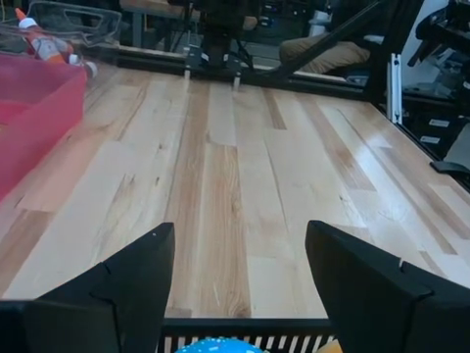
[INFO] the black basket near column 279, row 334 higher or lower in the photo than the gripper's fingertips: lower
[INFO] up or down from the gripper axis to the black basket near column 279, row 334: down
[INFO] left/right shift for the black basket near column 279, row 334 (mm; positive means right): 24
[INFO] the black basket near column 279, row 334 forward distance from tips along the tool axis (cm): 3
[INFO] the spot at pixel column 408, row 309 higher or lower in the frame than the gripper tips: lower
